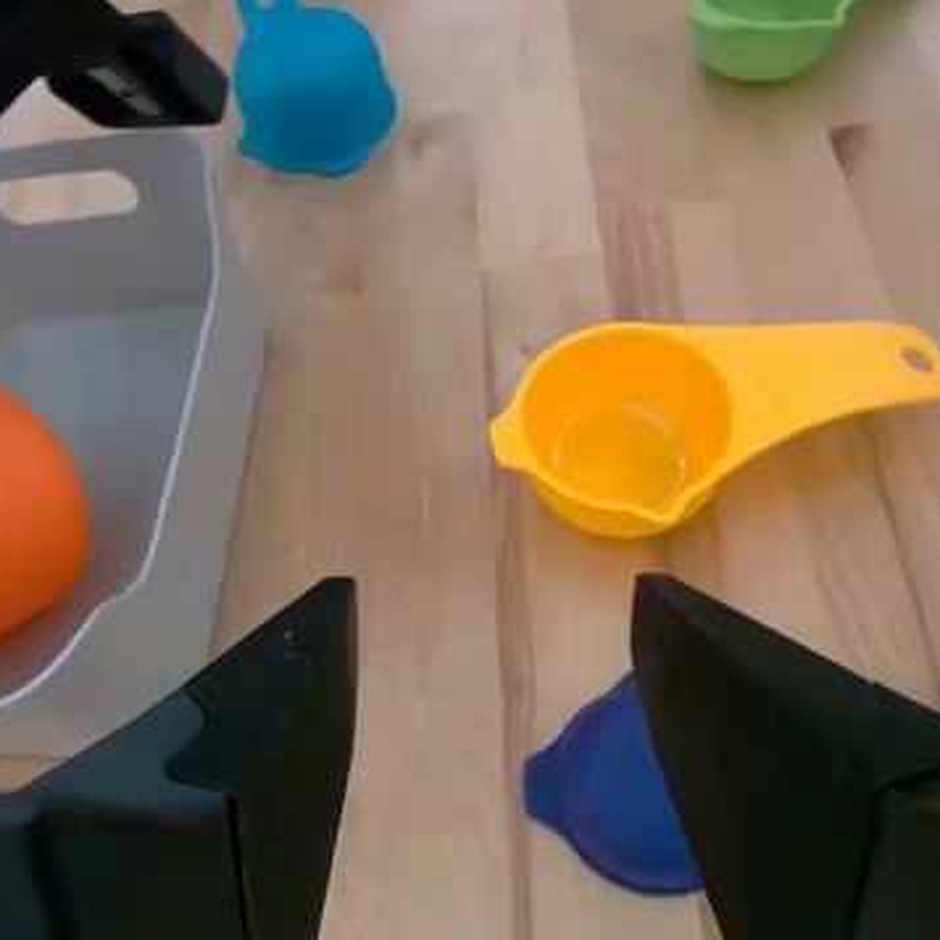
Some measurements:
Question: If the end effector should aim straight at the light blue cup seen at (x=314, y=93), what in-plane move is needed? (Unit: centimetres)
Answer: Just 5.4 cm to the left and 8.4 cm up.

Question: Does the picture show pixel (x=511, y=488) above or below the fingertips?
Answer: In the picture, pixel (x=511, y=488) is above the fingertips.

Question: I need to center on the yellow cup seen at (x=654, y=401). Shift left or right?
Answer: Pretty sure it's right.

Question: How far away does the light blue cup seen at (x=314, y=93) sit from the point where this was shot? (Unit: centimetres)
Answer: 35.4 cm or so.

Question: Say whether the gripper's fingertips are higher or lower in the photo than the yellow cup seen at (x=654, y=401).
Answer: In the photo, the gripper's fingertips appear lower than the yellow cup seen at (x=654, y=401).

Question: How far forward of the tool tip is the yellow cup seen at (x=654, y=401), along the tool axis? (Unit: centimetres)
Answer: About 16.6 cm, forward only.

